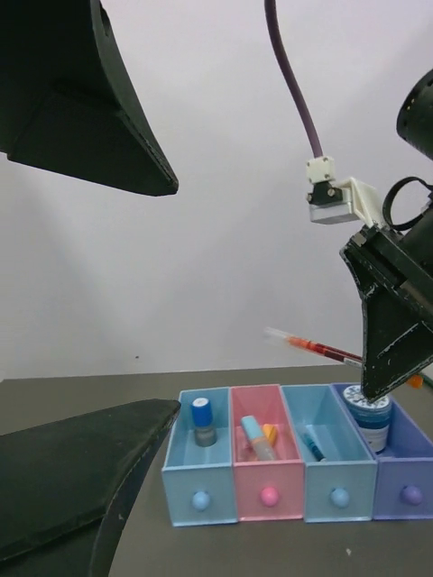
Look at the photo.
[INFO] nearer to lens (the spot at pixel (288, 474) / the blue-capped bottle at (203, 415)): the spot at pixel (288, 474)
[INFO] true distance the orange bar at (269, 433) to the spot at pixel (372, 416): 140mm
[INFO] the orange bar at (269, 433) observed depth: 499mm
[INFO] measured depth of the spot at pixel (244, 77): 593mm
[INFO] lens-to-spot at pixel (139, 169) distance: 121mm
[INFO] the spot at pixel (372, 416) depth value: 453mm
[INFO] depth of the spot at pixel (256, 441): 462mm
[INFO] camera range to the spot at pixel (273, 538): 366mm
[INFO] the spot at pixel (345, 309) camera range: 701mm
